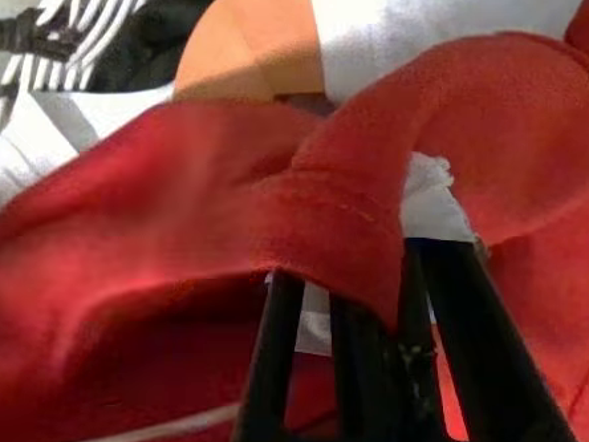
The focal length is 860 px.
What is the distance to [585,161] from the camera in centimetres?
14.3

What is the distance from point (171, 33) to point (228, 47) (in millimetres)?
73

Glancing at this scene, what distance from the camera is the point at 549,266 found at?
0.144 metres

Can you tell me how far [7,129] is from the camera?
14.00 inches

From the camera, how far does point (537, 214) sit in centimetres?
13.7

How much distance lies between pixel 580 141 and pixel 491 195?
23mm

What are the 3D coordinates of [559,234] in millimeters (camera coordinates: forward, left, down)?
(142, -44, 2)

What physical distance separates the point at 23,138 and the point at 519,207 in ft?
0.880

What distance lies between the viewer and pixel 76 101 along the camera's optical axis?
1.228 ft

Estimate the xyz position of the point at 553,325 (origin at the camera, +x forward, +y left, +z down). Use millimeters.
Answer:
(146, -44, 18)

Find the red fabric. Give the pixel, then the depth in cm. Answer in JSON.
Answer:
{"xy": [506, 165], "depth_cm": 13.7}

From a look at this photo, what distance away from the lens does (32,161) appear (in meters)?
0.357

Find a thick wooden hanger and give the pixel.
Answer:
(252, 37)

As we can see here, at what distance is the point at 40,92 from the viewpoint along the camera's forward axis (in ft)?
1.191

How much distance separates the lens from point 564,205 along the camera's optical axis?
5.47 inches
